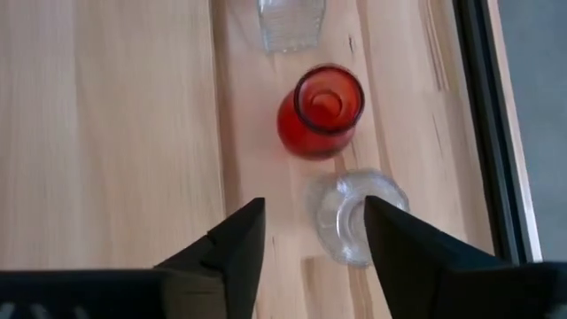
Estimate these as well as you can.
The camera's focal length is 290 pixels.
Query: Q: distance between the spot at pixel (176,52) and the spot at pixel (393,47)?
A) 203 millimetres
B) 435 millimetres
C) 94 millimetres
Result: A)
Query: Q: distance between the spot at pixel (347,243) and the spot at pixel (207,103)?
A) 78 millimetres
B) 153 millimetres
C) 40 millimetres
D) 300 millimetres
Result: B)
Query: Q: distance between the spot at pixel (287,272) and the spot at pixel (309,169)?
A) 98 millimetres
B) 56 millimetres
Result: A)
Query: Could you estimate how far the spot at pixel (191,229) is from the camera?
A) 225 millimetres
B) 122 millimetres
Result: A)
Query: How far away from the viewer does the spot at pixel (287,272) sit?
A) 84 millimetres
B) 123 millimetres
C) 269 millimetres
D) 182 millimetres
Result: C)
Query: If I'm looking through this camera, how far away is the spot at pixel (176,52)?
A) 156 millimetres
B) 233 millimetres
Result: B)
